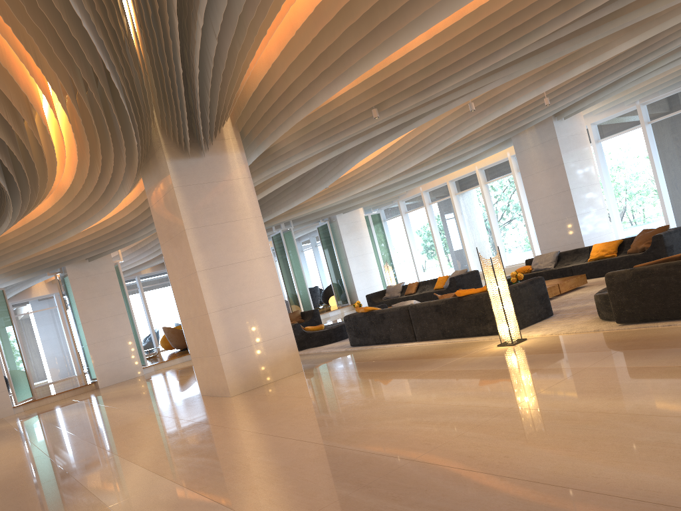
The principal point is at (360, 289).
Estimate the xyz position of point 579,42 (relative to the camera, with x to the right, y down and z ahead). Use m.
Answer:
(2.96, -3.35, 7.98)

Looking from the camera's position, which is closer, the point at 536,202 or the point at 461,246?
the point at 536,202

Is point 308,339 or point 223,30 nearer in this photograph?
point 223,30

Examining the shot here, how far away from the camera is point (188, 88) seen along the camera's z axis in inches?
274

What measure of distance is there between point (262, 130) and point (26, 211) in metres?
4.78

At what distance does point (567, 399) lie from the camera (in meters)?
4.23

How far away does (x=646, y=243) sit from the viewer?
10590 millimetres

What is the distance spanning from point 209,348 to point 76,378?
1459cm

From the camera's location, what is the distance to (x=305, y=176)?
14.4 meters

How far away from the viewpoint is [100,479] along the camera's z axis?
5597 mm

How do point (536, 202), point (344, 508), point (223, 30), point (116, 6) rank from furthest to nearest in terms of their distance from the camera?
point (536, 202) → point (223, 30) → point (116, 6) → point (344, 508)

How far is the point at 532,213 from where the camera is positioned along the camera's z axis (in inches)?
581

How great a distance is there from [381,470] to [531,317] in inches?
178

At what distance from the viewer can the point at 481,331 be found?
25.8ft

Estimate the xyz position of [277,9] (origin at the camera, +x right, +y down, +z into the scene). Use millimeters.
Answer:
(-812, -2727, 5748)

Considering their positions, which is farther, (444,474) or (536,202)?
(536,202)

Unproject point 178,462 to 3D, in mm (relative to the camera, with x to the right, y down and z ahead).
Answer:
(-1687, 1595, 5456)

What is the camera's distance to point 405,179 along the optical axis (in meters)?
18.2

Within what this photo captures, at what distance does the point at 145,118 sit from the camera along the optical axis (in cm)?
796

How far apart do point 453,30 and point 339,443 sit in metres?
5.43

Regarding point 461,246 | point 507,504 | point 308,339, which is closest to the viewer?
point 507,504

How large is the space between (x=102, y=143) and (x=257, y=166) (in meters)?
2.96

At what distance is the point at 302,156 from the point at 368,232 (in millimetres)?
11884
